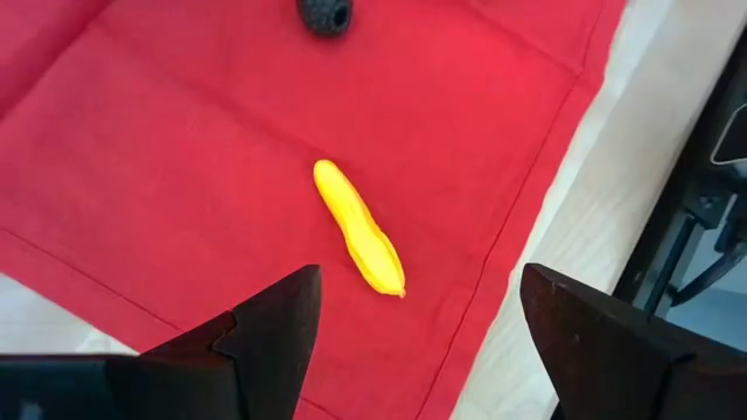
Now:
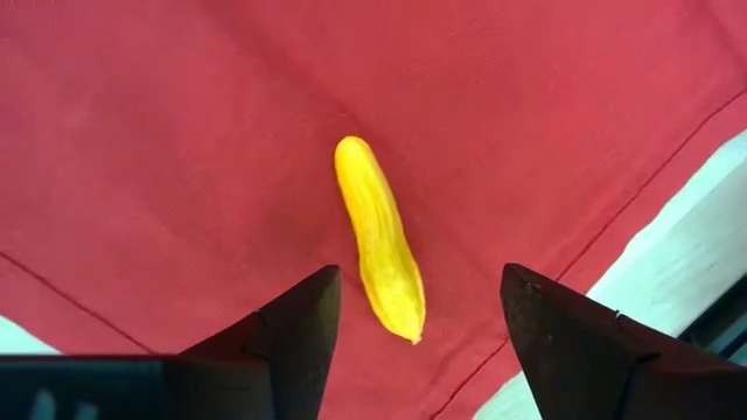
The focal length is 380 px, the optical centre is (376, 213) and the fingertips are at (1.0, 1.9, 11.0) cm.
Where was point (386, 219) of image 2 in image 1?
[357, 208]
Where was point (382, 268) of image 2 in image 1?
[362, 244]
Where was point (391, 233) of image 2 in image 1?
[362, 218]
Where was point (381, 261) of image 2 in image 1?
[360, 239]
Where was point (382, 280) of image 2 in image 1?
[364, 253]
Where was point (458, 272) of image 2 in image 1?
[421, 241]
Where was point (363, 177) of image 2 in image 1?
[335, 184]
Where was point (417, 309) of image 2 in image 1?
[397, 271]
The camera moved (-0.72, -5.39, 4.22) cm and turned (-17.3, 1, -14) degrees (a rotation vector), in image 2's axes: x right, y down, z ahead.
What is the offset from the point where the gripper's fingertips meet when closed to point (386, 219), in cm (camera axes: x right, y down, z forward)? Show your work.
Match in image 1: (357, 208)
Lens distortion: small
With the camera's turn undone = (357, 208) rotated by (17.3, -1, 14) degrees = (366, 85)
Parallax in y = 85 - 219 = -134 px
Pixels from centre = 85 - 213 = -128 px
Depth = (focal length * move down - pixels from centre * move ahead) / parallax = (380 * (-5.39) - (-128) * 4.22) / (-134) = (-2048.2 - (-540.16)) / (-134) = -1508.04 / (-134) = 11.3 cm
Right of the camera = (x - centre x) * depth / focal length = (386 - 376) * 11.3 / 380 = 0.3 cm
Down from the camera = (y - centre y) * depth / focal length = (219 - 213) * 11.3 / 380 = 0.2 cm
From the fingertips = (right, down, depth) - fingertips = (0.3, 0.2, 11.3) - (1.0, 1.9, 11.0) = (-0.7, -1.7, 0.3) cm
Would closing now pinch that exact spot? maybe
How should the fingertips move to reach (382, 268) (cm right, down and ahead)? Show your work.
Match in image 1: (362, 244)
Lens distortion: small
With the camera's turn undone = (362, 244) rotated by (17.3, -1, 14) degrees = (362, 124)
Parallax in y = 124 - 268 = -144 px
Pixels from centre = 124 - 213 = -89 px
Depth = (focal length * move down - pixels from centre * move ahead) / parallax = (380 * (-5.39) - (-89) * 4.22) / (-144) = (-2048.2 - (-375.58)) / (-144) = -1672.62 / (-144) = 11.6 cm
Right of the camera = (x - centre x) * depth / focal length = (382 - 376) * 11.6 / 380 = 0.2 cm
Down from the camera = (y - centre y) * depth / focal length = (268 - 213) * 11.6 / 380 = 1.7 cm
From the fingertips = (right, down, depth) - fingertips = (0.2, 1.7, 11.6) - (1.0, 1.9, 11.0) = (-0.8, -0.2, 0.6) cm
Would closing now pinch that exact spot? maybe
